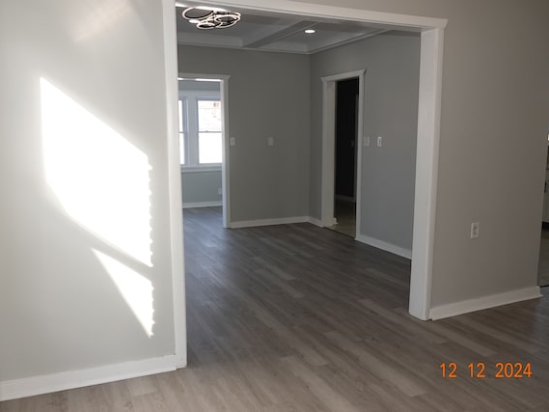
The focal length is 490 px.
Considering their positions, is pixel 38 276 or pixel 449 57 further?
pixel 449 57

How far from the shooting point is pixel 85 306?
2.63 metres

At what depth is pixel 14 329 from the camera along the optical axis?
2505 mm

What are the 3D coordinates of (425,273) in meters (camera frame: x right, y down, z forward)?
(1.10, 0.49, 3.56)

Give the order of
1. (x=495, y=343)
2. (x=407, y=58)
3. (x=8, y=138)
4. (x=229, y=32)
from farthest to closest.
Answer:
(x=229, y=32), (x=407, y=58), (x=495, y=343), (x=8, y=138)

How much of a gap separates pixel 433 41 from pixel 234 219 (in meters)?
4.10

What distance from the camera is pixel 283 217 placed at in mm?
7138

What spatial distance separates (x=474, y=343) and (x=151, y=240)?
2.18m

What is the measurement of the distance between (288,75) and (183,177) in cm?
283

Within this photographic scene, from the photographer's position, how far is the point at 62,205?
8.27 ft

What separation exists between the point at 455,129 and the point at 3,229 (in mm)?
2974

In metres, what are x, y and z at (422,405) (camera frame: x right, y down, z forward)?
(0.75, 1.02, 2.49)

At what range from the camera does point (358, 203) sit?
20.1 feet

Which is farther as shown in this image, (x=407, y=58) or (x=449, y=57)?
(x=407, y=58)

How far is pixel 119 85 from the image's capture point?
256 cm

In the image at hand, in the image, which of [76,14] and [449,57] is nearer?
[76,14]

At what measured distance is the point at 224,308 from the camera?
3.79 metres

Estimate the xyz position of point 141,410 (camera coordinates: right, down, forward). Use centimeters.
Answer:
(-67, 103, 242)

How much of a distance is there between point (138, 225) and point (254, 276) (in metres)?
2.08

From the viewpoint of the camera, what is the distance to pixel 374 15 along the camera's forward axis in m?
3.10

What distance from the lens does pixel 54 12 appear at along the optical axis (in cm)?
239

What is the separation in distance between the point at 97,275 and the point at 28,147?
76 cm

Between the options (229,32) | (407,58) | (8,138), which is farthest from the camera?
(229,32)
